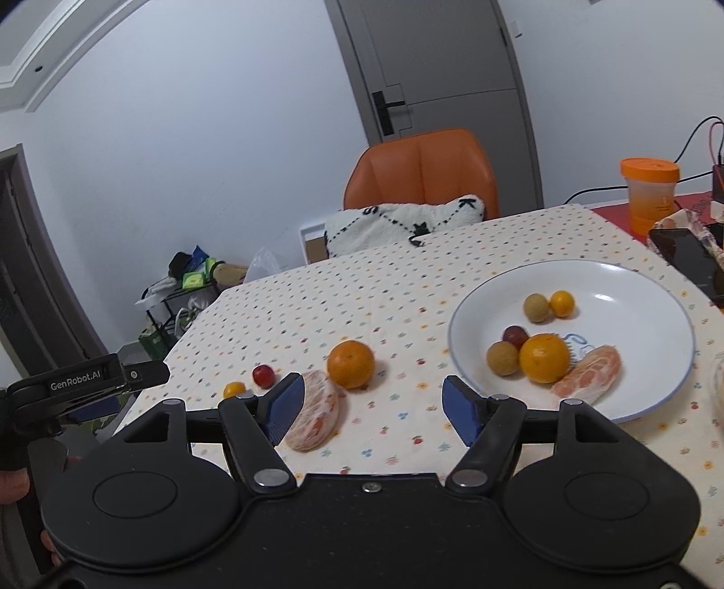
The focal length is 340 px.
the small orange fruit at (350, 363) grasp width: 43 mm
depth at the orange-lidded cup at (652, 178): 328 mm
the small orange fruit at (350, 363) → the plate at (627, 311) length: 259 mm
